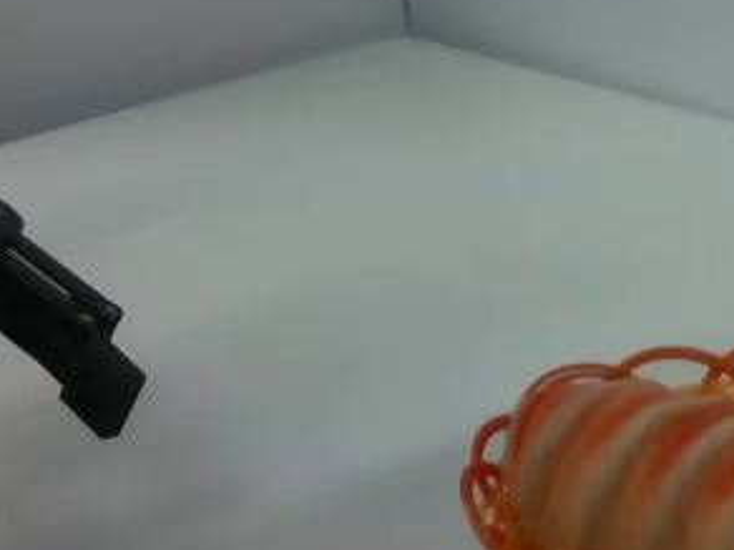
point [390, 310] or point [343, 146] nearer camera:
Point [390, 310].
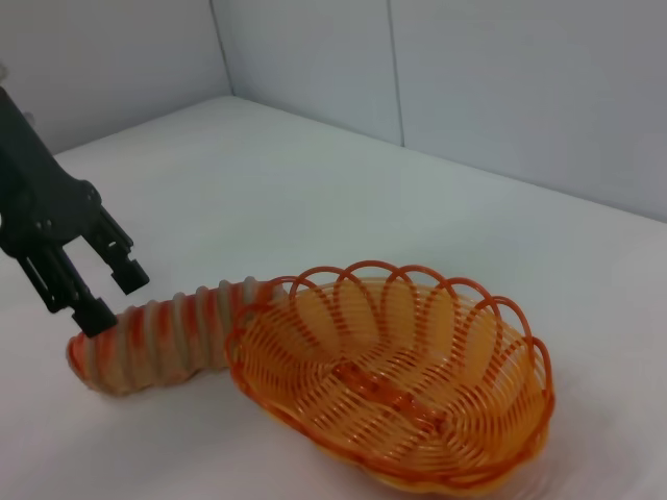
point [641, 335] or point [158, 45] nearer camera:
Point [641, 335].
